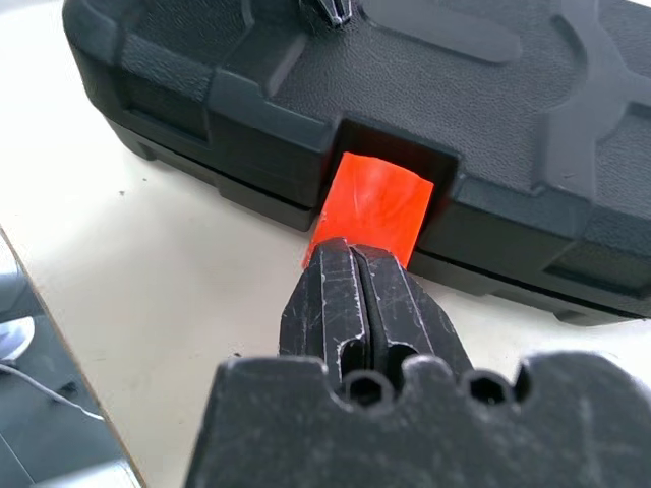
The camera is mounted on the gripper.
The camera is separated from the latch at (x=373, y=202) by 11 centimetres.
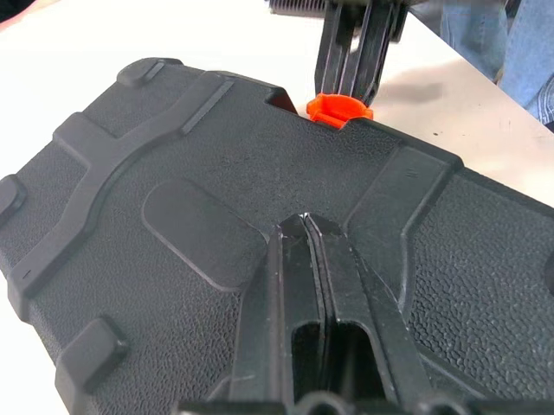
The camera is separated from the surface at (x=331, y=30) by 16 centimetres.
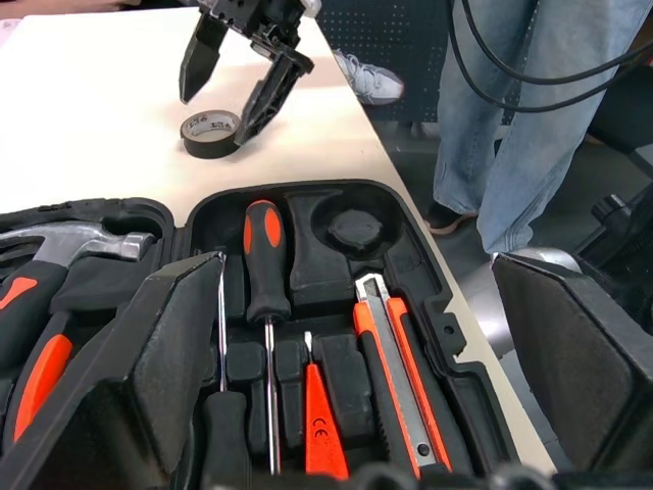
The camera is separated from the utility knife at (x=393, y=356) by 20 centimetres.
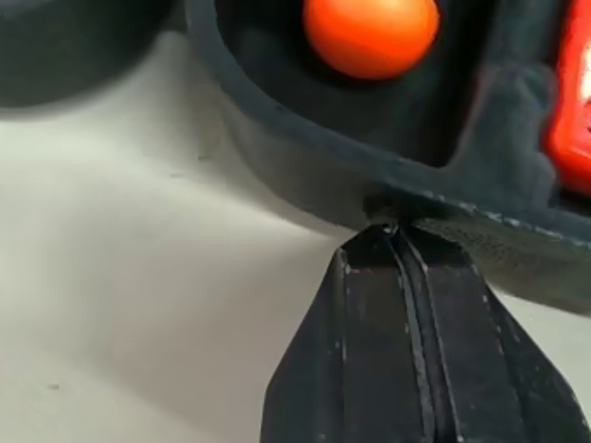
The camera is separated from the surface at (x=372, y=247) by 9 centimetres.
